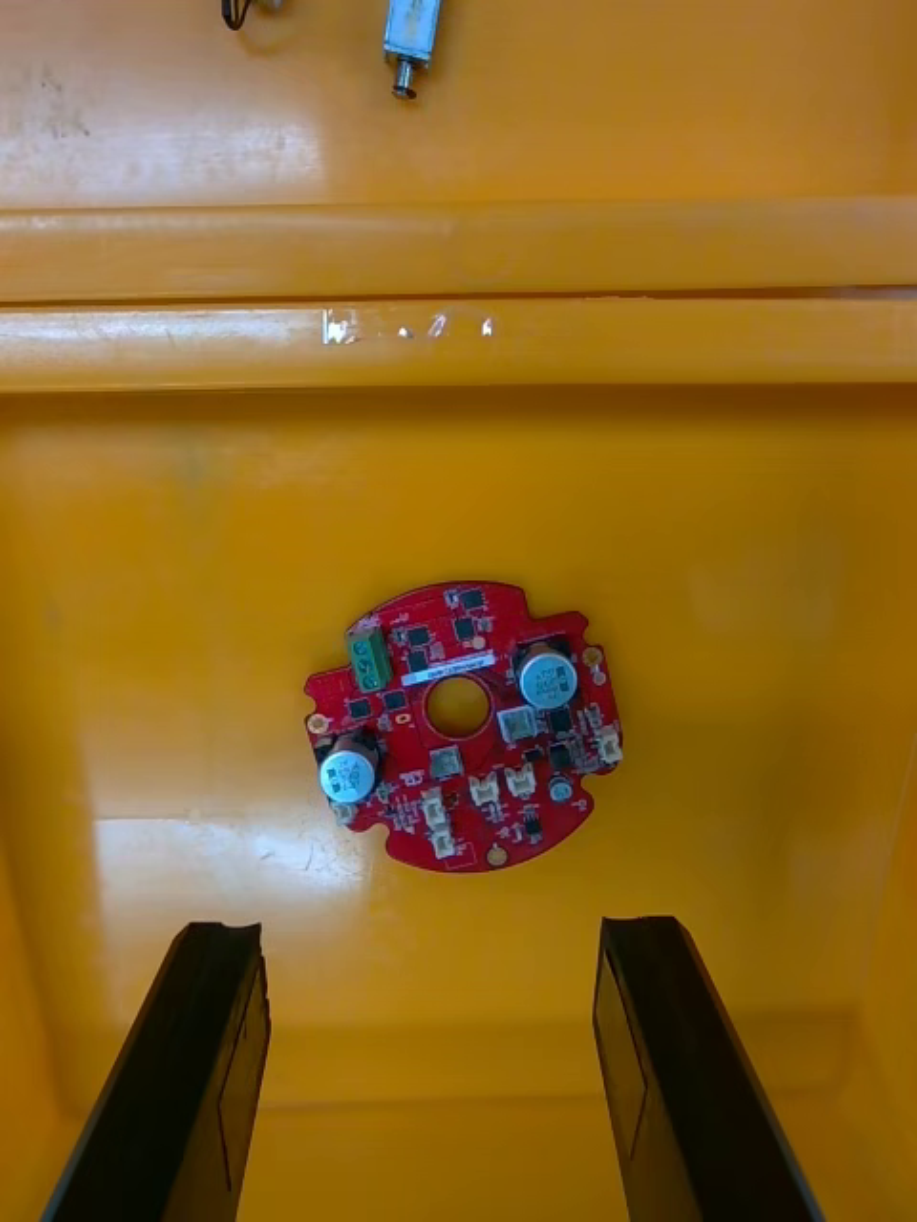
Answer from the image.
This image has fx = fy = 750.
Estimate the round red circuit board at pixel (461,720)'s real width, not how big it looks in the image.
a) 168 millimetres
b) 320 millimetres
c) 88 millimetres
c
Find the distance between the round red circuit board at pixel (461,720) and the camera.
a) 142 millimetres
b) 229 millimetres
b
